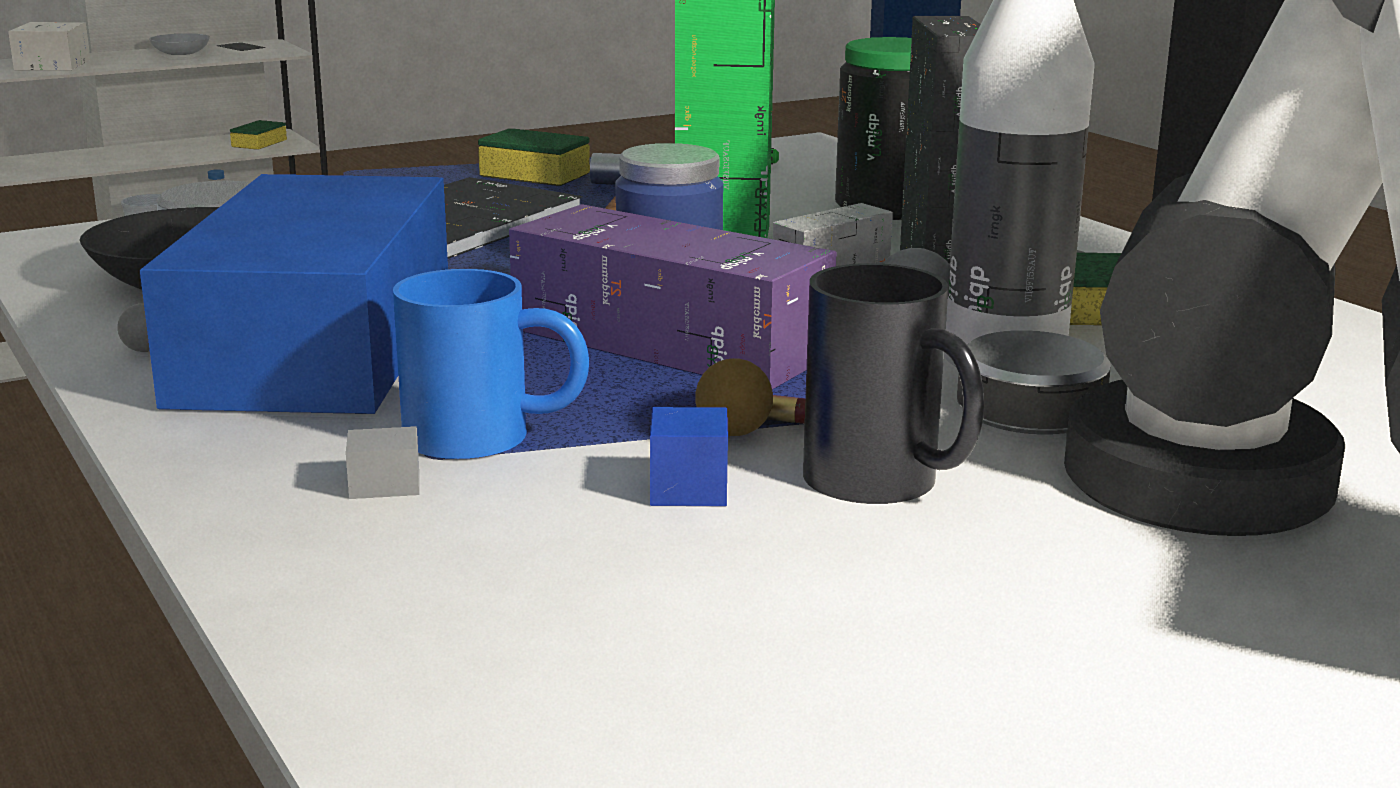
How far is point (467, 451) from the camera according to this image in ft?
2.801

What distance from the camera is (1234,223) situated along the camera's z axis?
0.733m

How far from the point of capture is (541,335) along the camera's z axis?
103.9cm

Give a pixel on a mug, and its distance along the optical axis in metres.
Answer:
[472, 361], 0.837 metres

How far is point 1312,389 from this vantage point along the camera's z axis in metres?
0.966

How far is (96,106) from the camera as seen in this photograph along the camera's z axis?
10.045ft

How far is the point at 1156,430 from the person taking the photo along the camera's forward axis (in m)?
0.803

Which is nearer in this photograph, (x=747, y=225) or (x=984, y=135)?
(x=984, y=135)

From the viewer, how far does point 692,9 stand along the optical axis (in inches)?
46.01

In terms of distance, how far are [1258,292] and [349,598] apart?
0.436 meters

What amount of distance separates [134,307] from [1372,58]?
71.7 cm

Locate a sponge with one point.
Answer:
(534, 156)

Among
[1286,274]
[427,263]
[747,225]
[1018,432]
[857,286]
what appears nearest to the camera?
[1286,274]

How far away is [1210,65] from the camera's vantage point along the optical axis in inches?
97.31

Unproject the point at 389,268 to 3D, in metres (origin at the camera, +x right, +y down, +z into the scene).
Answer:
(-0.182, -0.073, 0.939)

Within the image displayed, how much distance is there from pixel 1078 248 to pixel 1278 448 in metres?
0.479

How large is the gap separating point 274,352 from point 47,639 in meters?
1.288

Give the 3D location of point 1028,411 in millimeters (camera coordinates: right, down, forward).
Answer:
(182, 10, 889)

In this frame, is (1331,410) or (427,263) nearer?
(1331,410)
